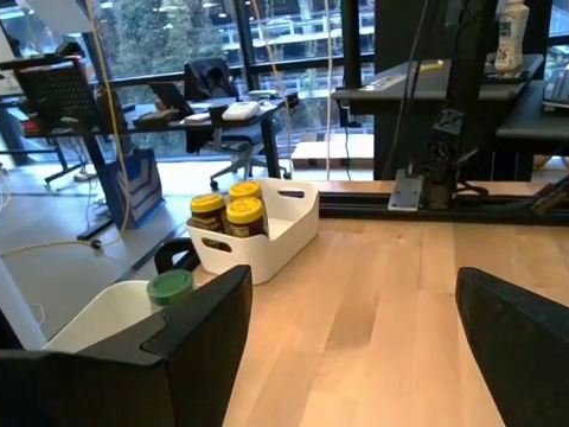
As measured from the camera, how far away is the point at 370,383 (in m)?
0.368

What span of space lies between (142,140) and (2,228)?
4.178 ft

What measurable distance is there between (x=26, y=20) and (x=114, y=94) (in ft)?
7.229

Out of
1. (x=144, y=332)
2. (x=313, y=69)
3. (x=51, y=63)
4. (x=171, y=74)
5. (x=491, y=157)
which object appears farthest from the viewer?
(x=171, y=74)

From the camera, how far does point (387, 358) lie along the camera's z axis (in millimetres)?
393

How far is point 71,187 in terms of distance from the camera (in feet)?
12.377

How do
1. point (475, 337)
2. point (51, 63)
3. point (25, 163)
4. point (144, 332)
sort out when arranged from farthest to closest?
1. point (25, 163)
2. point (51, 63)
3. point (475, 337)
4. point (144, 332)

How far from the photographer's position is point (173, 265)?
60.1cm

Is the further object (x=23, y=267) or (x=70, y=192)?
(x=70, y=192)

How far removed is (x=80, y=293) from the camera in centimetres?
216.4

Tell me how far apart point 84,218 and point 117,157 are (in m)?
0.724

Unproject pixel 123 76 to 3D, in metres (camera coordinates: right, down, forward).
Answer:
(-1.485, -1.271, 3.661)

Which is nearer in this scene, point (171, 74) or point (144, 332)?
point (144, 332)

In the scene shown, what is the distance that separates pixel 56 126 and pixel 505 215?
242.0cm

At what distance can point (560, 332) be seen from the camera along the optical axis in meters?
0.063

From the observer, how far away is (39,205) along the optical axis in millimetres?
3480

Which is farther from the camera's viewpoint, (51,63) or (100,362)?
(51,63)

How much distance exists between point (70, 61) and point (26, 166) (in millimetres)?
2588

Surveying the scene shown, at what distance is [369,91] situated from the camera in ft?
3.272

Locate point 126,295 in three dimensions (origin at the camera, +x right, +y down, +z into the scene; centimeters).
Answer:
(-17.5, 9.2, 43.6)

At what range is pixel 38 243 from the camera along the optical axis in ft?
9.190

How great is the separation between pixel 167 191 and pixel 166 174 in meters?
0.403

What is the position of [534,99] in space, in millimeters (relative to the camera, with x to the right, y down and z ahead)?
(654, -300, 961)
